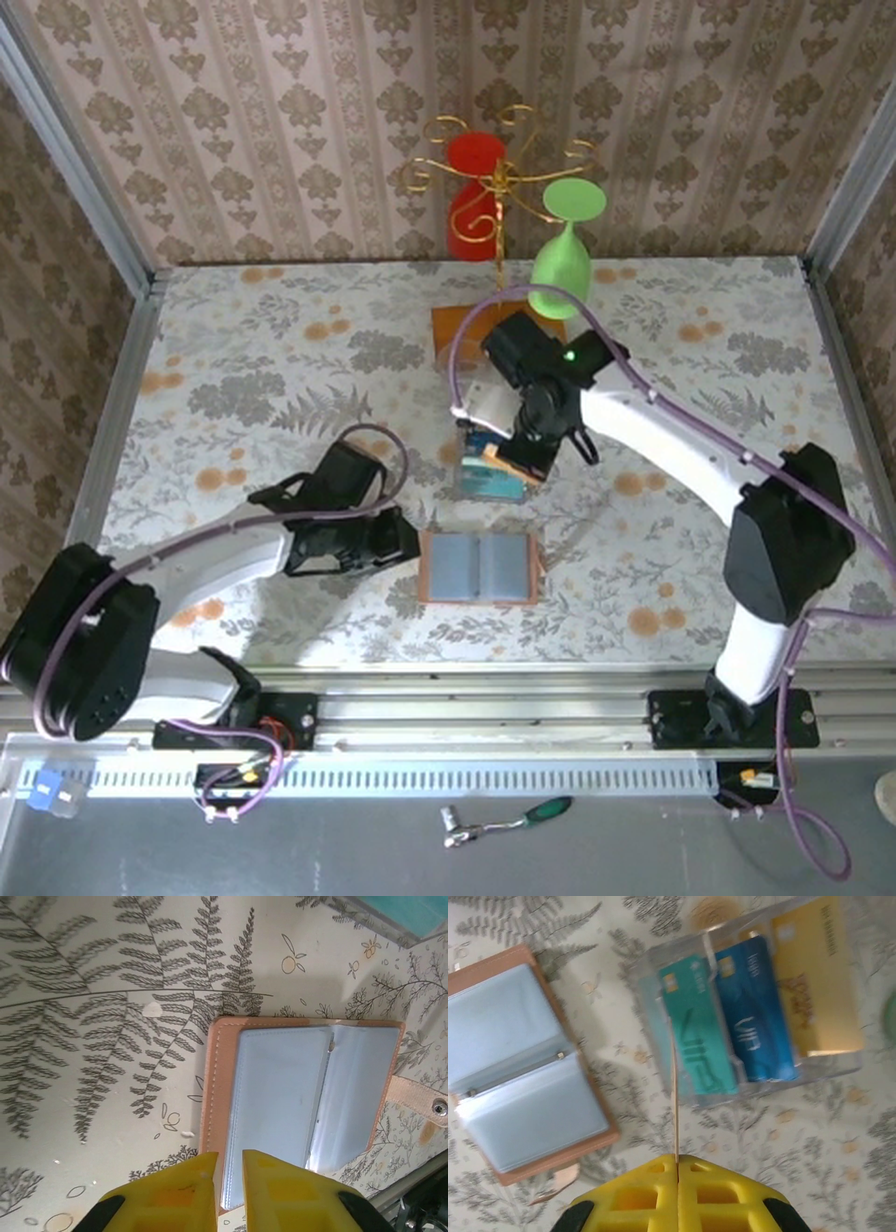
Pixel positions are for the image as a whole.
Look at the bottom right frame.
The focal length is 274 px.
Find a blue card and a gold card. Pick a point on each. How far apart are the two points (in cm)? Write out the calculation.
Blue card: pixel (752, 1011), depth ≈ 16.6 cm
Gold card: pixel (812, 980), depth ≈ 15.5 cm
Offset across the image ≈ 3.5 cm
Depth offset = 16.6 - 15.5 = 1.1 cm
Straight-line distance = √(offset across the image² + depth offset²) = √(3.5² + 1.1²) = 3.7 cm
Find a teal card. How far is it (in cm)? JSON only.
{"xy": [696, 1032], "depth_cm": 17.7}
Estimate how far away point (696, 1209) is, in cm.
5.8
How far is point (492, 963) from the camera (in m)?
0.188
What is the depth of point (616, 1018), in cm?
20.5
